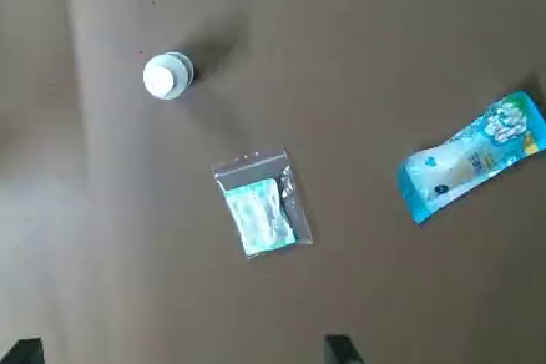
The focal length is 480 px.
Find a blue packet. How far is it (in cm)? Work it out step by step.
Position in the image: (510, 131)
Opposite edges: (458, 132), (485, 180)
Size in pixels = sqrt((485 - 458)**2 + (180 - 132)**2) = 55 px
True size ~ 6.6 cm
Depth = focal length * true size / size in pixels = 480 * 6.6 / 55 = 57.6 cm
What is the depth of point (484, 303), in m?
0.606
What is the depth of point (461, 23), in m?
0.515
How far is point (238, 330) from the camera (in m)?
0.644
